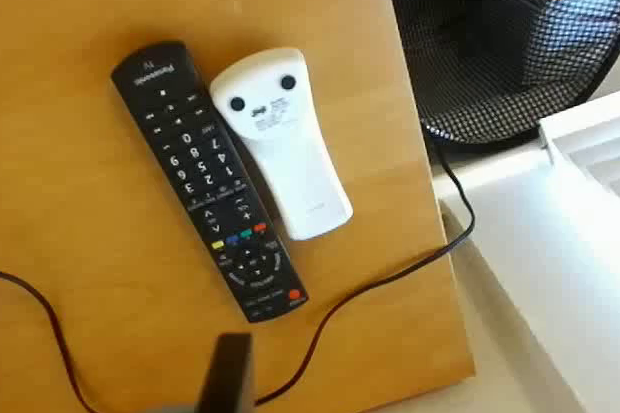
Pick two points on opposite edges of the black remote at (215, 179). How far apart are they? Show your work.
Physical size ≈ 21.1 cm
Opposite edges: (142, 49), (289, 312)
Apparent size = √((289 − 142)² + (312 − 49)²) = 301 px
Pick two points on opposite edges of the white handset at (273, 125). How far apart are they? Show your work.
Physical size ≈ 13.3 cm
Opposite edges: (250, 55), (311, 238)
Apparent size = √((311 − 250)² + (238 − 55)²) = 193 px
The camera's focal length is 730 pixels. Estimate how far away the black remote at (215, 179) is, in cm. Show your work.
Distance = focal length × physical size / apparent size = 730 × 21.1 / 301 = 51.2 cm
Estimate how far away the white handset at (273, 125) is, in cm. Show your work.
Distance = focal length × physical size / apparent size = 730 × 13.3 / 193 = 50.3 cm
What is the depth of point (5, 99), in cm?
46.6
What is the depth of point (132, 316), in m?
0.565
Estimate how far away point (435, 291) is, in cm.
58.8
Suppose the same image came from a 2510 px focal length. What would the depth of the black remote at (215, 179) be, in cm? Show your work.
Distance = focal length × physical size / apparent size = 2510 × 21.1 / 301 = 176.0 cm
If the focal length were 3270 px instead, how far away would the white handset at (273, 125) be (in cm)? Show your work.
Distance = focal length × physical size / apparent size = 3270 × 13.3 / 193 = 225.3 cm
